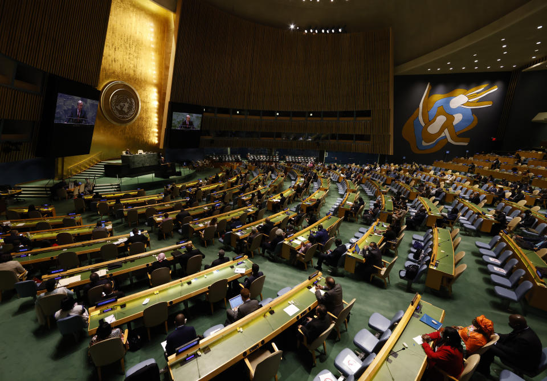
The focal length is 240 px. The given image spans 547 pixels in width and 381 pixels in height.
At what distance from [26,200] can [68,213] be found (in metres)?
3.69

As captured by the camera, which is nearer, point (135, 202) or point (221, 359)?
point (221, 359)

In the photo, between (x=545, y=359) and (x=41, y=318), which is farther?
(x=41, y=318)

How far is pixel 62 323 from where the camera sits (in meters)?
3.92

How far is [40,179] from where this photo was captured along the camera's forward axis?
13852 mm

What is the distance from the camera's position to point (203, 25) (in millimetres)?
21922

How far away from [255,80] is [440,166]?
21.0 metres

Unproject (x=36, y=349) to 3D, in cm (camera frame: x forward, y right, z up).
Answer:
(412, -409, -276)

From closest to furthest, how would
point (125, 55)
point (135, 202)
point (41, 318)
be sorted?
point (41, 318) < point (135, 202) < point (125, 55)

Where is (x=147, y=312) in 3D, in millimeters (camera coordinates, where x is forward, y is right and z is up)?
(4094, -2160, -2106)

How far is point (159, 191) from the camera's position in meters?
16.0

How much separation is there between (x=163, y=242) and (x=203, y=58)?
2065cm

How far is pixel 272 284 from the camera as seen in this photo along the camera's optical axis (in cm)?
618

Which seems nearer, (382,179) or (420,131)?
(382,179)

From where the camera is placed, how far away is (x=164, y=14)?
20.4 meters

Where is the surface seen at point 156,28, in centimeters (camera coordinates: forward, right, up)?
(2014, -986, 1369)

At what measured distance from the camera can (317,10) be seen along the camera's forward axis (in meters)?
23.9

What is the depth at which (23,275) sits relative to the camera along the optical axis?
17.6 ft

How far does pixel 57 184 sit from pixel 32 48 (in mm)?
6500

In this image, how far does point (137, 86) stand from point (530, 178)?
2884 cm

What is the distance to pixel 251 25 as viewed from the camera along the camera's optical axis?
81.3 ft

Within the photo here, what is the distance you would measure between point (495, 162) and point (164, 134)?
26.8 metres

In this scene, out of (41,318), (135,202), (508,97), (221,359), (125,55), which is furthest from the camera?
(508,97)
